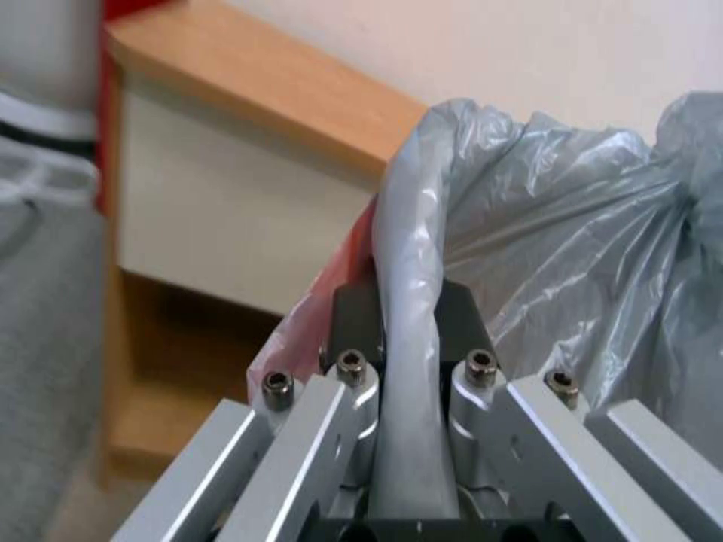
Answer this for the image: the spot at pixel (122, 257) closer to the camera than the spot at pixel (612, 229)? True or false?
False

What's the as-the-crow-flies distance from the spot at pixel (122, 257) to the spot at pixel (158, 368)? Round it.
Approximately 24 cm

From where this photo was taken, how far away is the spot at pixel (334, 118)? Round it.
Approximately 35 cm

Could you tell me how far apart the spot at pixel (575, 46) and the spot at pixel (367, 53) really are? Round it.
Approximately 39 cm

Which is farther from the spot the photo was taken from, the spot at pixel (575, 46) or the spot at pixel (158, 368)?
The spot at pixel (575, 46)

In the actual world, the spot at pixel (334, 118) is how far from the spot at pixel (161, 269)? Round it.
Approximately 20 cm

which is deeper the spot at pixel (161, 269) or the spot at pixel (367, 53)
The spot at pixel (367, 53)

